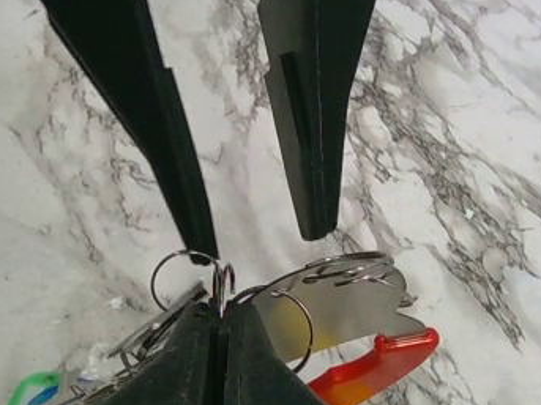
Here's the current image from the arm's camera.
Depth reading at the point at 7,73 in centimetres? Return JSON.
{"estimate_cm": 36.1}
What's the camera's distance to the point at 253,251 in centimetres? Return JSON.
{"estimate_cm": 32.5}
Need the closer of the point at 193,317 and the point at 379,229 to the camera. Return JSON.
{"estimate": "point at 193,317"}
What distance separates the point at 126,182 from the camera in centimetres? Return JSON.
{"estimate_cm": 33.3}
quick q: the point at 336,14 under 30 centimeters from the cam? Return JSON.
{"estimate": true}
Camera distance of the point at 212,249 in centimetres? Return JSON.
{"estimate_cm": 14.9}
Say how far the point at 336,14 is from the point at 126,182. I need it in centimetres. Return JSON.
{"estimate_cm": 23.2}
